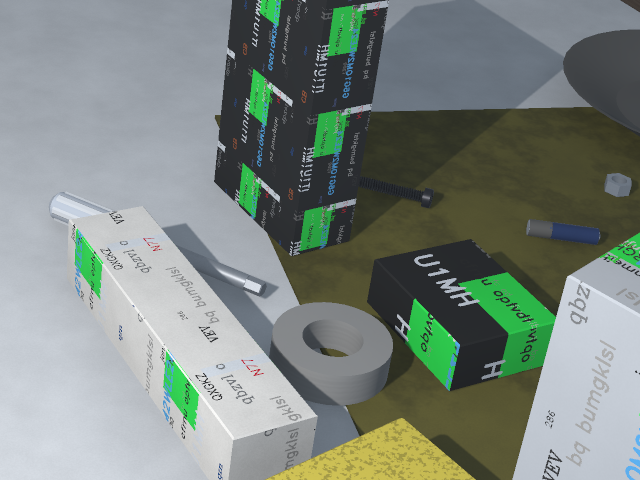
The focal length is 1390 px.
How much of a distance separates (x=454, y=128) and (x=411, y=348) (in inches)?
10.61

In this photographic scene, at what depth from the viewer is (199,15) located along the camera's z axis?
1.088 m

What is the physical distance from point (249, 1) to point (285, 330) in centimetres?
19.7

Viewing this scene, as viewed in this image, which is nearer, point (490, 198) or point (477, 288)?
point (477, 288)

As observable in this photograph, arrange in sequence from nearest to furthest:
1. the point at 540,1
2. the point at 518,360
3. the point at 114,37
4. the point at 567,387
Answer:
1. the point at 567,387
2. the point at 518,360
3. the point at 114,37
4. the point at 540,1

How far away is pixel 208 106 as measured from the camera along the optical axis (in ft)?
3.154

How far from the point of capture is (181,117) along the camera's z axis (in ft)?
3.094

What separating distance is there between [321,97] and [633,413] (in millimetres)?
309

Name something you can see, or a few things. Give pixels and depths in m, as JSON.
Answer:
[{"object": "box", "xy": [461, 313], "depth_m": 0.731}]

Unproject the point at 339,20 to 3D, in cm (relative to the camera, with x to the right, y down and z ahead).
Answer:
(1.0, -11.6, 73.7)

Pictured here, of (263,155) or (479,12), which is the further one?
(479,12)

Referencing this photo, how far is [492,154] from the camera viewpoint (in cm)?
95.0

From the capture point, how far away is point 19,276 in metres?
0.765

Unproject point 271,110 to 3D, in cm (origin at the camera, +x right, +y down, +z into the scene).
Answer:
(-2.8, -7.4, 79.5)

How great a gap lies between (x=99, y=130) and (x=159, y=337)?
28.0 cm

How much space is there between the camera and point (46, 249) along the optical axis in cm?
79.0

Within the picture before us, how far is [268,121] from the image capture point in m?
0.800

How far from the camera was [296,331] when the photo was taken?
71.9 centimetres
